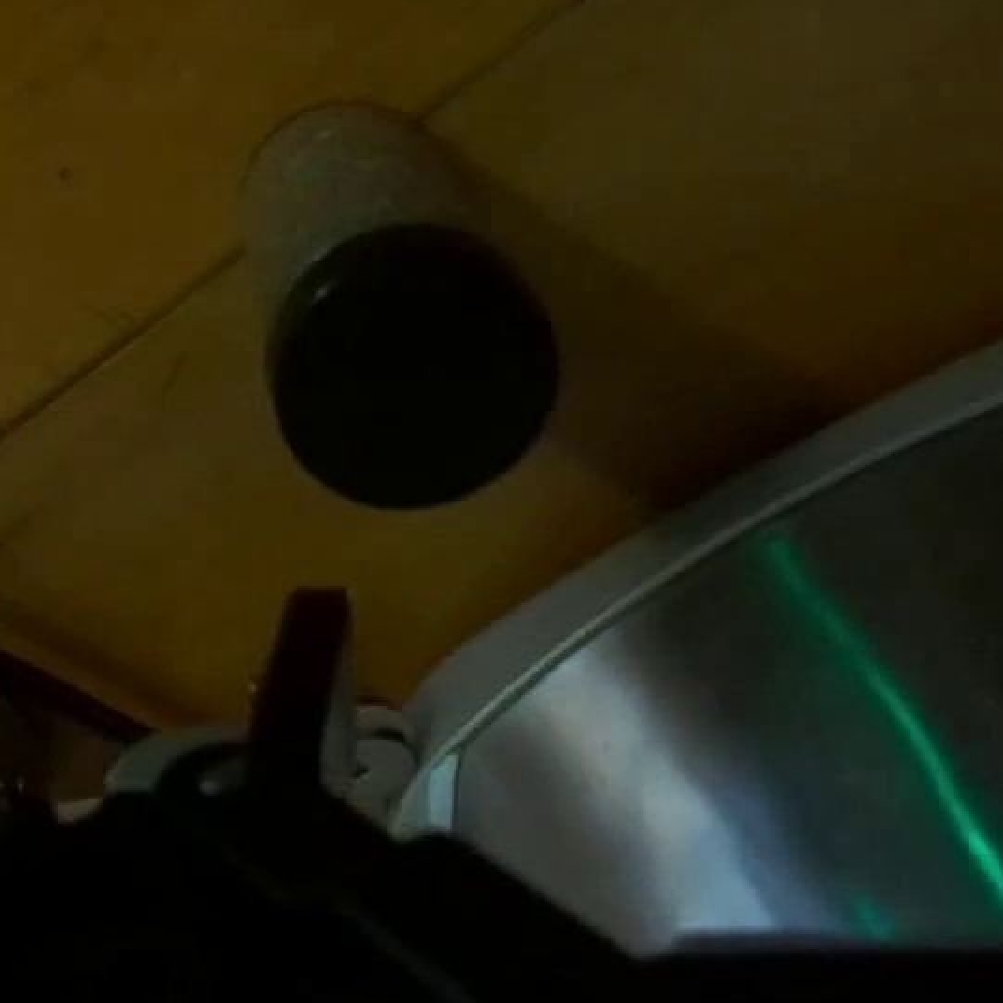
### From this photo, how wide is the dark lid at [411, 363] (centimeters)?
4.4 cm

